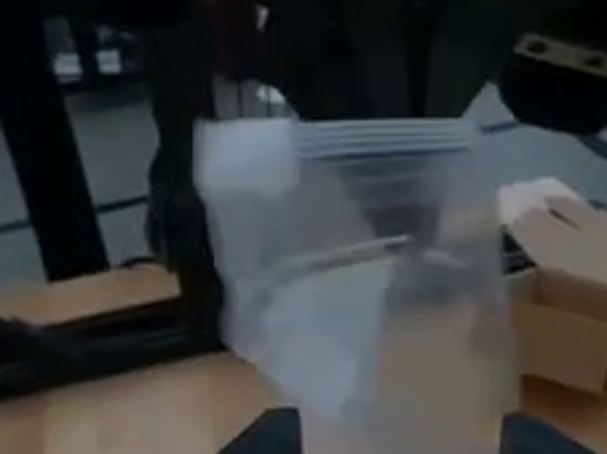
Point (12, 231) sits 2.72 m from the camera.
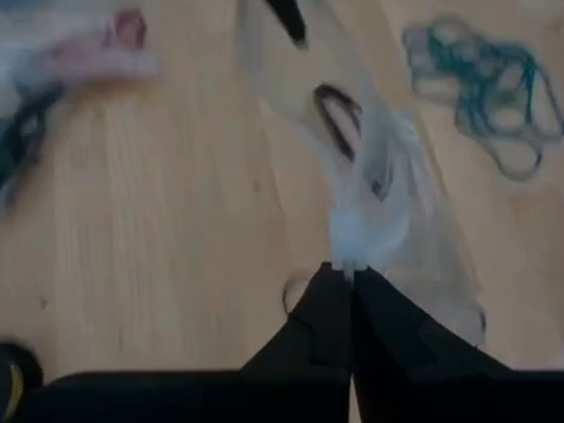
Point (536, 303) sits 0.29 m from the camera.
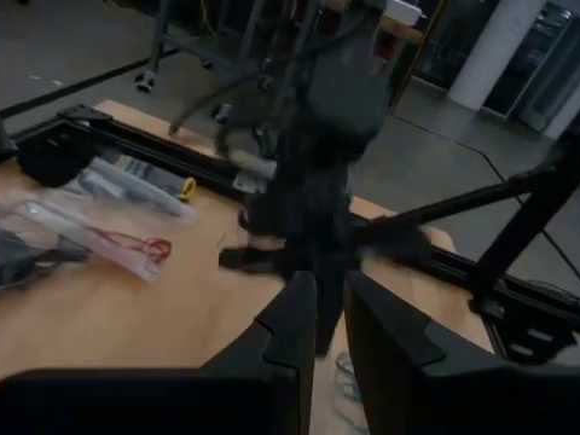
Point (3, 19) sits 3.00 m from the camera.
